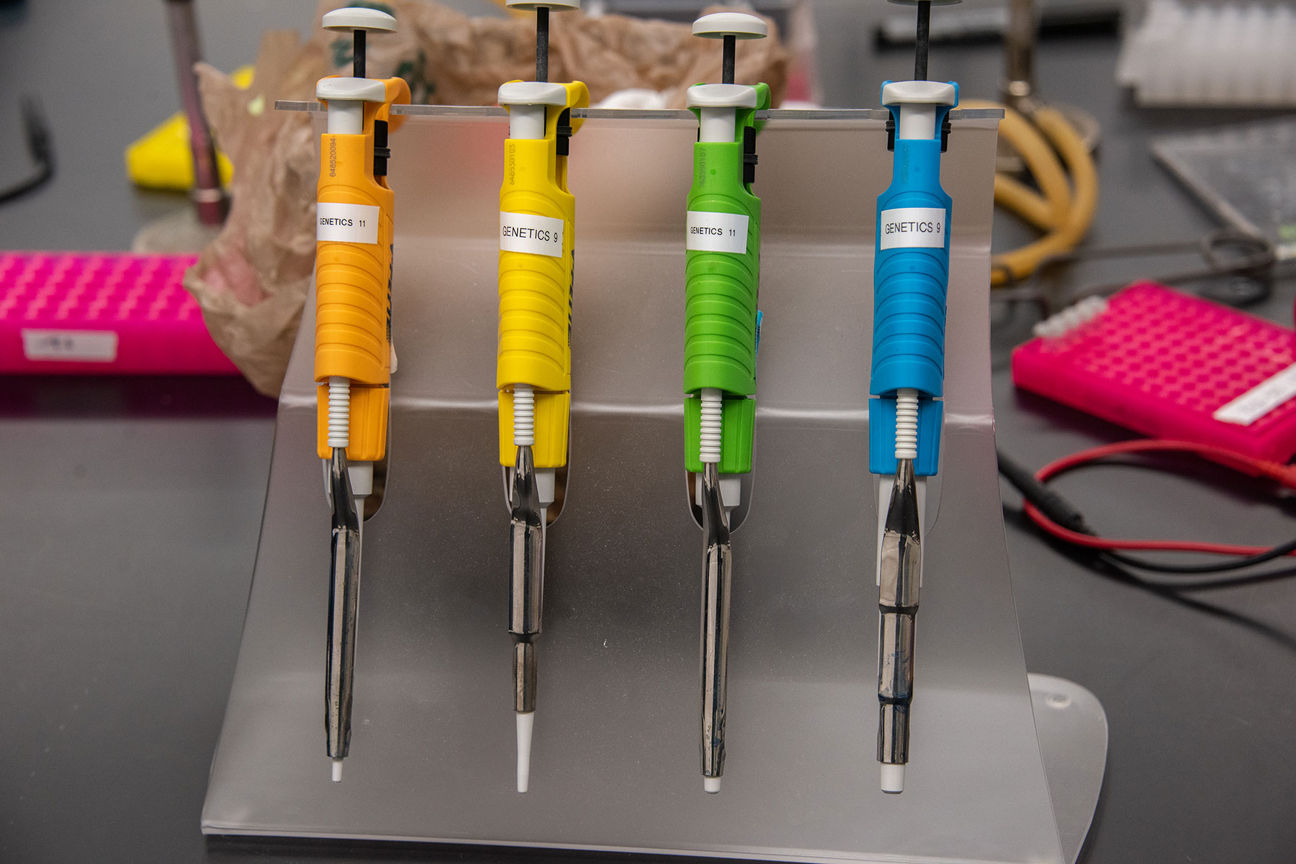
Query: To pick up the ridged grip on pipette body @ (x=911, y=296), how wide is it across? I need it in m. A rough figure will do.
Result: I'd put it at 0.02 metres.
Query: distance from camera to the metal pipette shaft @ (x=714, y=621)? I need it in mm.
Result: The metal pipette shaft @ (x=714, y=621) sits about 535 millimetres away.
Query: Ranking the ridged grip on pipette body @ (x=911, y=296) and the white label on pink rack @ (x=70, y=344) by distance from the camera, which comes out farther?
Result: The white label on pink rack.
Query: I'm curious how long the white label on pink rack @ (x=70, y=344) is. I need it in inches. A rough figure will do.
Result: close to 2 inches
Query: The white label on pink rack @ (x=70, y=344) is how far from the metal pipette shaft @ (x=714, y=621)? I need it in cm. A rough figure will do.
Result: Best guess: 43 centimetres.
